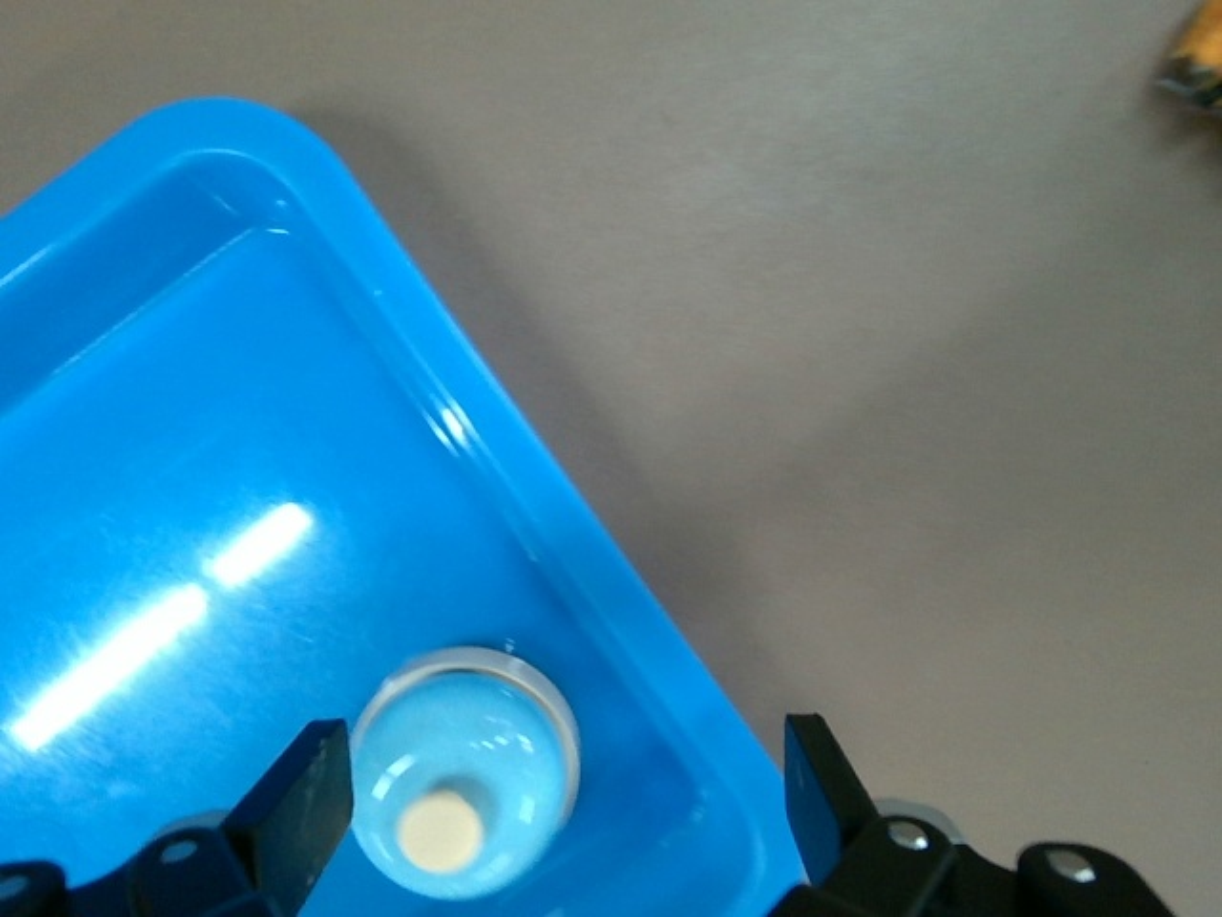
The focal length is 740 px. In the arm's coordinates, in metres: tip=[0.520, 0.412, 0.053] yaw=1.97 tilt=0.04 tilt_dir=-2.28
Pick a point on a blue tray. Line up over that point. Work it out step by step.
Blue tray: pixel (277, 491)
Going straight down, the gripper lands at: (580, 649)
Error right in the picture ≈ -0.086 m
Error up in the picture ≈ 0.049 m
Picture right, in the arm's axes = (cos(yaw), sin(yaw)) = (cos(1.97), sin(1.97)) = (-0.389, 0.921)
Picture up, in the arm's axes = (-sin(yaw), cos(yaw)) = (-0.921, -0.389)
Move = error right · picture right + error up · picture up = -0.086 · (-0.389, 0.921) + 0.049 · (-0.921, -0.389) = (-0.012, -0.098) m
Target = tip + move = (0.520, 0.412) + (-0.012, -0.098) = (0.508, 0.314) m
Distance to move = √((-0.012)² + (-0.098)²) = 0.099 m
Lined up before the move (within 0.02 m)? 0.099 ≥ 0.02, so no
